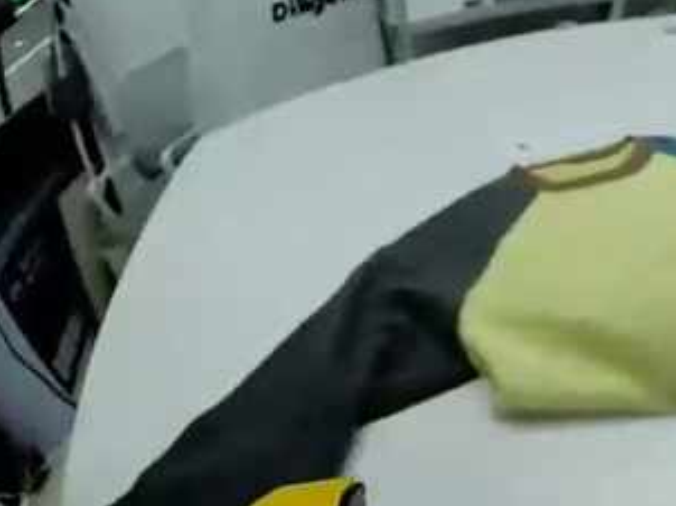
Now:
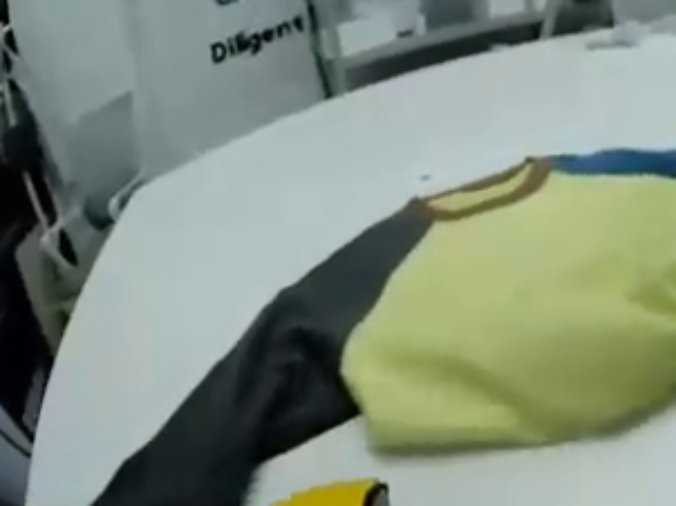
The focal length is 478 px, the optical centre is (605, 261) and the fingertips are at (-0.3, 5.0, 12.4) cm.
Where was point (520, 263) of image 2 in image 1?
[633, 239]
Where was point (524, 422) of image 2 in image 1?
[652, 392]
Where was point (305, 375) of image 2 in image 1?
[411, 336]
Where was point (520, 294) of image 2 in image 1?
[636, 268]
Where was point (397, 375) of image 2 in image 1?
[515, 340]
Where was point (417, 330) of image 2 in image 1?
[532, 297]
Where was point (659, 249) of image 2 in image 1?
out of view
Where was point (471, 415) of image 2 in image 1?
[598, 383]
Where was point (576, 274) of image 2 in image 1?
out of view
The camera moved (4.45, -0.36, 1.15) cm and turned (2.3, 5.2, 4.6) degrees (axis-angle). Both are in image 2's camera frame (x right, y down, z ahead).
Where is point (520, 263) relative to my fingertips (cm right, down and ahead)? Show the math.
In image 1: (633, 239)
Lens distortion: small
Corrected for the turn = (633, 239) rotated by (-2.3, -5.2, -4.6) degrees = (589, 258)
Parallax in x = 589 - 520 = 69 px
Pixels from centre = 589 - 605 = -16 px
Depth = (focal length * move right - pixels from centre * move ahead) / parallax = (478 * 4.45 - (-16) * 1.15) / 69 = (2127.1 - (-18.4)) / 69 = 2145.5 / 69 = 31.1 cm
Right of the camera = (x - centre x) * depth / focal length = (520 - 605) * 31.1 / 478 = -5.5 cm
Down from the camera = (y - centre y) * depth / focal length = (263 - 261) * 31.1 / 478 = 0.1 cm
From the fingertips = (right, down, depth) - fingertips = (-5.5, 0.1, 31.1) - (-0.3, 5.0, 12.4) = (-5.2, -4.9, 18.7) cm
Is that point where the fingertips would close? no
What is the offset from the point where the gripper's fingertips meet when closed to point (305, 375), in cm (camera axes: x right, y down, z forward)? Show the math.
In image 1: (411, 336)
Lens distortion: too large to triangulate
Depth by eye ~ 23.0 cm
Right of the camera ~ -17.3 cm
Down from the camera ~ 6.6 cm
From the fingertips = (right, down, depth) - fingertips = (-17.3, 6.6, 23.0) - (-0.3, 5.0, 12.4) = (-17.0, 1.6, 10.6) cm
Is that point where the fingertips would close? no
